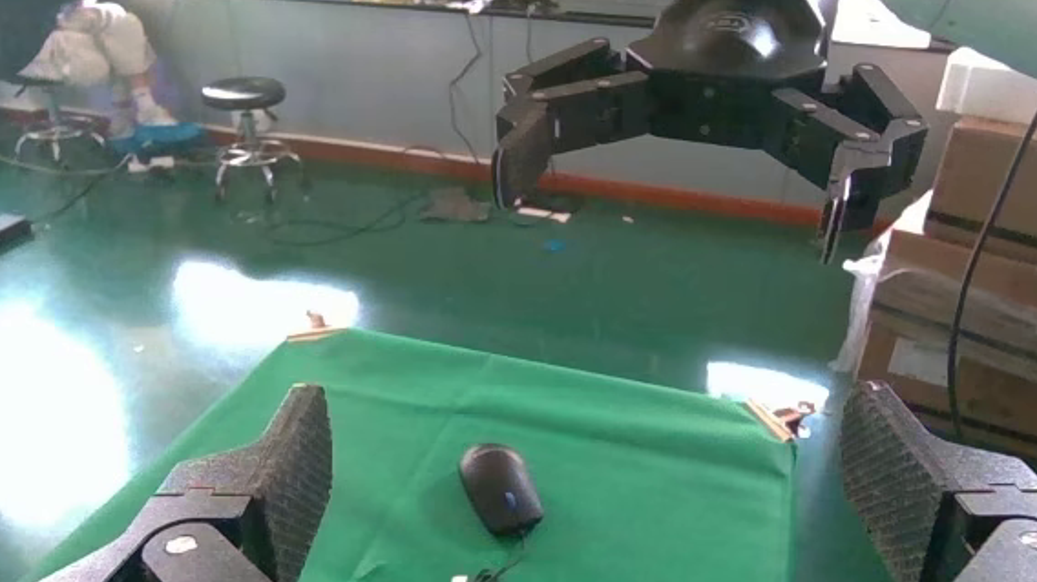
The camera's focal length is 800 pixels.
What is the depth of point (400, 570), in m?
0.629
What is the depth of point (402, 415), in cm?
78.8
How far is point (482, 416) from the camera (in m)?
0.789
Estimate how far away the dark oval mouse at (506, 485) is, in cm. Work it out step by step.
Actual size ~ 5.4 cm
Edge pixels: (472, 503), (529, 474)
Size in pixels = sqrt((529 - 472)**2 + (503 - 474)**2) = 64 px
Depth = focal length * actual size / size in pixels = 800 * 5.4 / 64 = 67.5 cm
